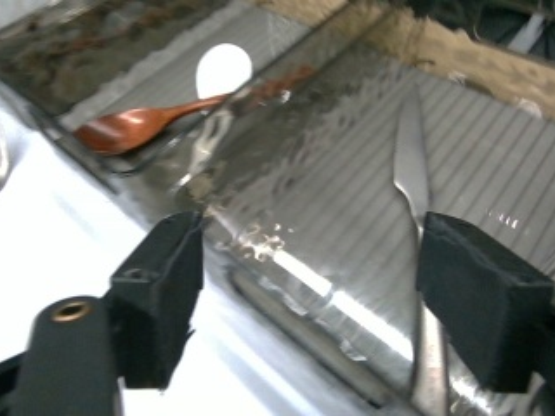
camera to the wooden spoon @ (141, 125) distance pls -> Estimated at 10.7 in.
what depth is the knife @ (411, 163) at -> The knife @ (411, 163) sits about 10.0 in away.
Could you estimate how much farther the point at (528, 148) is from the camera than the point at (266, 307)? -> 3.4 in behind.
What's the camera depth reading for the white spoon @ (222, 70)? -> Roughly 11.6 in from the viewpoint.
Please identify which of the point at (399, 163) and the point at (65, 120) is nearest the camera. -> That would be the point at (399, 163).
